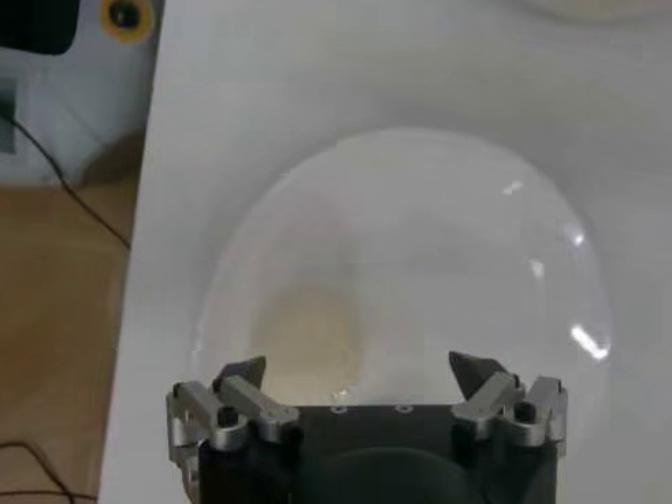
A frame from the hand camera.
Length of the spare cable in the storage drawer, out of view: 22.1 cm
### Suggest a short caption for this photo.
Robot gripper above a white table

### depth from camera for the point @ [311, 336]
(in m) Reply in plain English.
That's 0.332 m.

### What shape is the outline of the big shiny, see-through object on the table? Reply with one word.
Round

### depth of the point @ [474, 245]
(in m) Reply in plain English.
Roughly 0.347 m from the viewpoint.

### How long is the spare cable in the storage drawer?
The spare cable in the storage drawer is 22.1 cm long.

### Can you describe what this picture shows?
A black and silver gripper is held over a white table with a large, shiny, clear round object on it, and a brown floor with dark cables is visible to the left.

